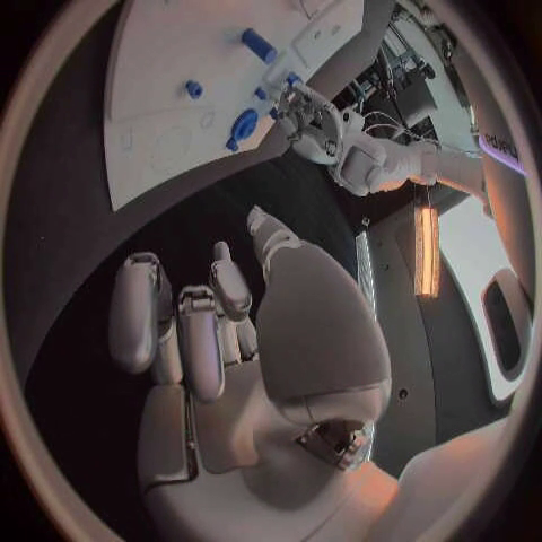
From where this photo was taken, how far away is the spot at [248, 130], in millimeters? 248 mm from the camera.
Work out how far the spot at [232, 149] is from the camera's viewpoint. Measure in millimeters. The spot at [232, 149] sits about 270 mm away.
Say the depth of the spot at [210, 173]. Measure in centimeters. The spot at [210, 173] sits about 32.6 cm away.
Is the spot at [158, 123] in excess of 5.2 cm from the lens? Yep
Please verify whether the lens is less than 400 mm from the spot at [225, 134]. Yep
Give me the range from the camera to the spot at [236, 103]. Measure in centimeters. Depth: 18.1 cm.
